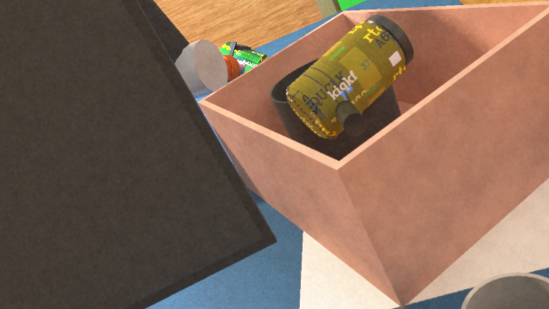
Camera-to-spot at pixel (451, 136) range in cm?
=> 43.8 centimetres
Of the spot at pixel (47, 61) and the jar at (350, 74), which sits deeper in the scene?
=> the jar at (350, 74)
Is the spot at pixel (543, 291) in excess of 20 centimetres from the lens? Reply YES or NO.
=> YES
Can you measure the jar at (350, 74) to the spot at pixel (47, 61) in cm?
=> 29.8 centimetres
